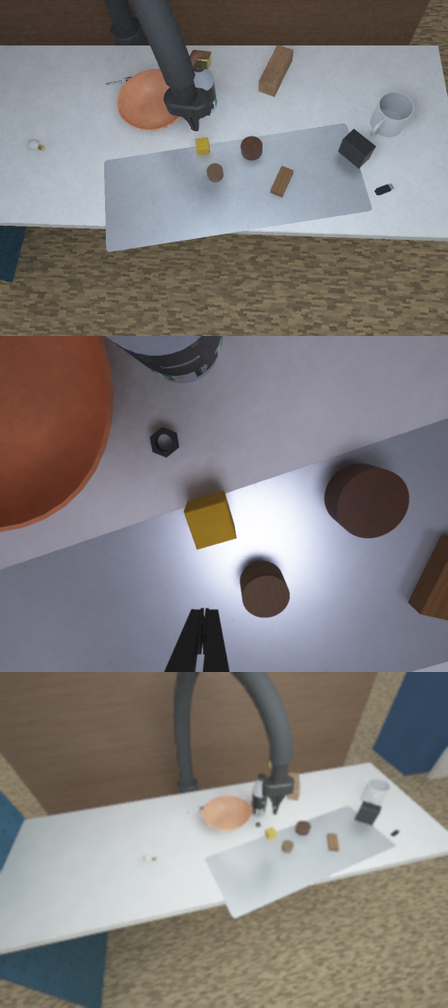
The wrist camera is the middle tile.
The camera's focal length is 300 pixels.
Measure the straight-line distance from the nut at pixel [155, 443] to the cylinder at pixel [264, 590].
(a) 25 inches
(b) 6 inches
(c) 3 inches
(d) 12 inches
(b) 6 inches

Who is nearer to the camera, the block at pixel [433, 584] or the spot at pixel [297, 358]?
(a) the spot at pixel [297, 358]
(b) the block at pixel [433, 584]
(a) the spot at pixel [297, 358]

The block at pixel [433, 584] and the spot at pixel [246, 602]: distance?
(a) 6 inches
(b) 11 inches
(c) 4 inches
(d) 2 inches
(a) 6 inches

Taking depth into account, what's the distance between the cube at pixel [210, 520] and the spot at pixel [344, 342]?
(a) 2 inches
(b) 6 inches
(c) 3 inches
(b) 6 inches

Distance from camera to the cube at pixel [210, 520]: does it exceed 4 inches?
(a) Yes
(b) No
(a) Yes

